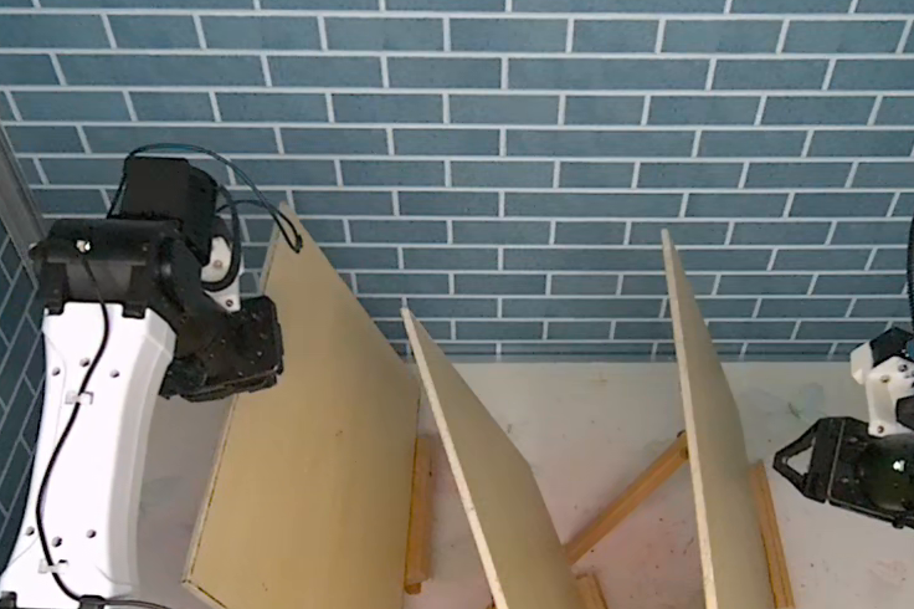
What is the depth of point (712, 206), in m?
1.085
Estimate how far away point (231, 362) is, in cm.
70.6
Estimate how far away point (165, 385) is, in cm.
72.5
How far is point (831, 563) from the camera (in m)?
1.034
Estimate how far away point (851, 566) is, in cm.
103.3
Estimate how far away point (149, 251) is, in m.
0.546
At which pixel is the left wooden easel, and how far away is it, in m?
(419, 556), 0.967 m
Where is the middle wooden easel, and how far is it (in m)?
(424, 561), 0.963 m
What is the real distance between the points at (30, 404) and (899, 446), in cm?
98.6
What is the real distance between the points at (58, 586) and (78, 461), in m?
0.070
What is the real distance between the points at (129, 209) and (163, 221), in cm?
2.6
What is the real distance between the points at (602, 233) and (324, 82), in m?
0.365
